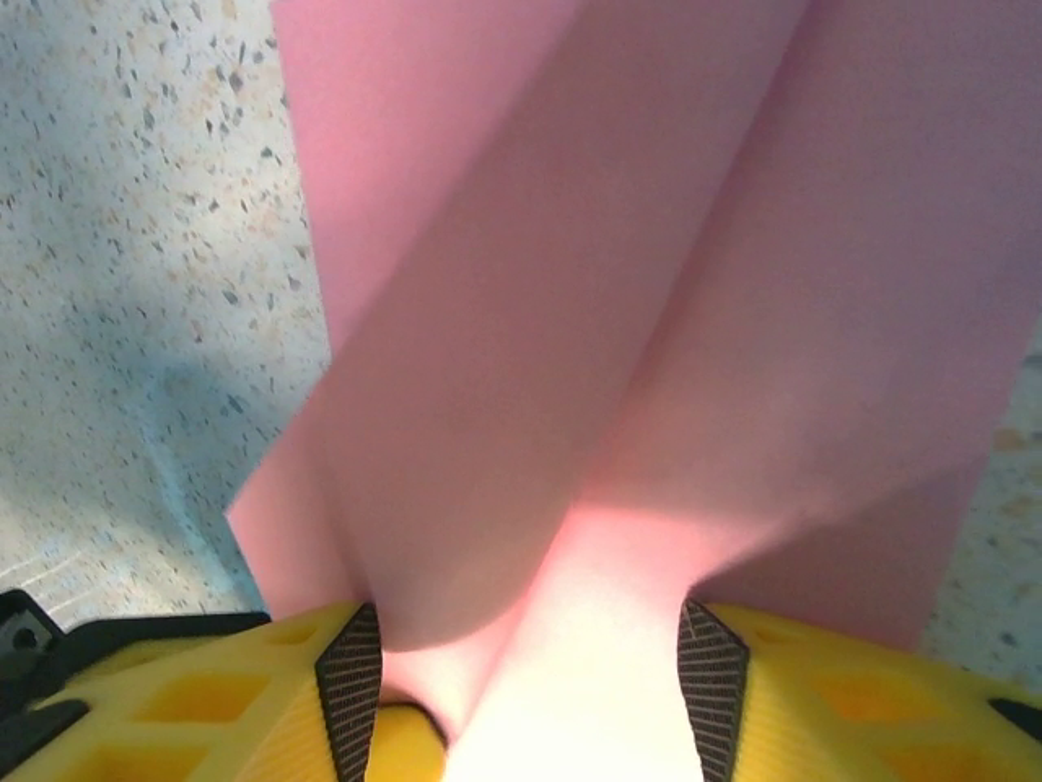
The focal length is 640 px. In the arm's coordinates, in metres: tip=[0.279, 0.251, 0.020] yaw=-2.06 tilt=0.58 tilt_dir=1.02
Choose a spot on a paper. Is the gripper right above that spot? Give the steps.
Paper: pixel (570, 325)
Spot straight below the gripper: (567, 594)
Offset right in the image ~ 0.000 m
Offset up in the image ~ 0.044 m
Image right, in the arm's axes = (cos(yaw), sin(yaw)) = (cos(-2.06), sin(-2.06)) = (-0.470, -0.883)
Image up, in the arm's axes = (-sin(yaw), cos(yaw)) = (0.883, -0.470)
Move = offset right * image right + offset up * image up = 0.000 * (-0.470, -0.883) + 0.044 * (0.883, -0.470) = (0.039, -0.021) m
New position = tip + move = (0.279, 0.251) + (0.039, -0.021) = (0.318, 0.230) m
Length of the move = sqrt(0.039**2 + (-0.021)**2) = 0.044 m
Lined up (within 0.02 m)? 0.044 >= 0.02, so no
